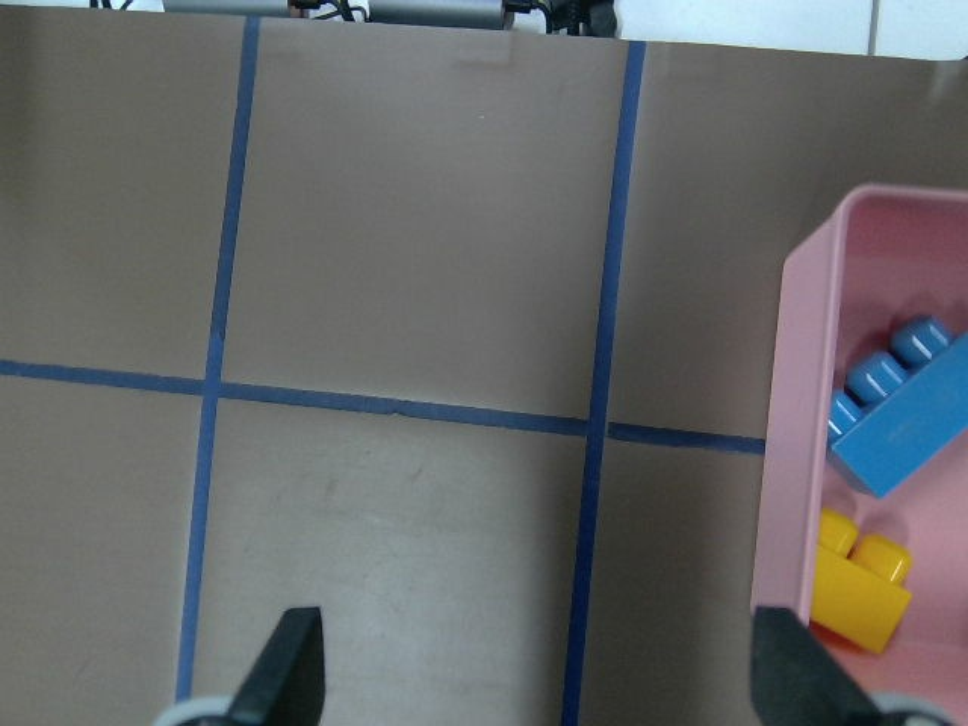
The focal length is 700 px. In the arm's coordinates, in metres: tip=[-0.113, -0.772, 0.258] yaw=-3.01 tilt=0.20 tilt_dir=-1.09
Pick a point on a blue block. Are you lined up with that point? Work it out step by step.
Blue block: at (915, 412)
Going straight down, the gripper lands at: (544, 494)
Gap right in the image ≈ 0.198 m
Gap up in the image ≈ 0.044 m
Image right, in the arm's axes = (cos(yaw), sin(yaw)) = (cos(-3.01), sin(-3.01)) = (-0.991, -0.131)
Image up, in the arm's axes = (-sin(yaw), cos(yaw)) = (0.131, -0.991)
Move = gap right × image right + gap up × image up = 0.198 × (-0.991, -0.131) + 0.044 × (0.131, -0.991) = (-0.190, -0.070) m
Goal = tip + move = (-0.113, -0.772) + (-0.190, -0.070) = (-0.303, -0.842) m
Distance to move = √((-0.190)² + (-0.070)²) = 0.202 m
Lined up (within 0.02 m)? 0.202 ≥ 0.02, so no
